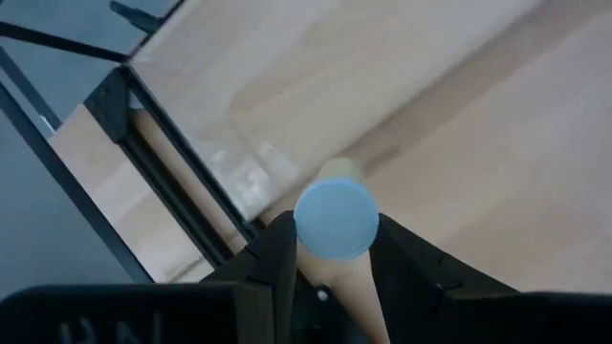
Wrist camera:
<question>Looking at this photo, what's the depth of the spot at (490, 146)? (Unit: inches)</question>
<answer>Approx. 11.5 inches.</answer>
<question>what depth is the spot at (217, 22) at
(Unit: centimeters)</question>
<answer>Approx. 27.7 centimeters.</answer>
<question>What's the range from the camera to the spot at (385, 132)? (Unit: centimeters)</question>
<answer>Approx. 30.8 centimeters.</answer>
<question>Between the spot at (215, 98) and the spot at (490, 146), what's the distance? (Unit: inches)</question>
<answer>Approx. 10.4 inches.</answer>
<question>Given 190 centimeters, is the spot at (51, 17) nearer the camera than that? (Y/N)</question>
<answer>Y.</answer>
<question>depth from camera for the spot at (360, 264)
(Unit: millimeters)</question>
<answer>Approx. 336 millimeters.</answer>
